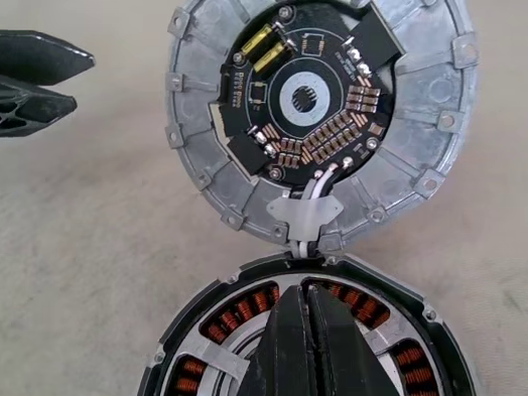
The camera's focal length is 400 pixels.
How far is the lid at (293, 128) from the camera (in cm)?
11.1
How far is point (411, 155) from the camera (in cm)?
10.1
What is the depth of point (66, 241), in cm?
21.6
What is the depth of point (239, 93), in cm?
11.3
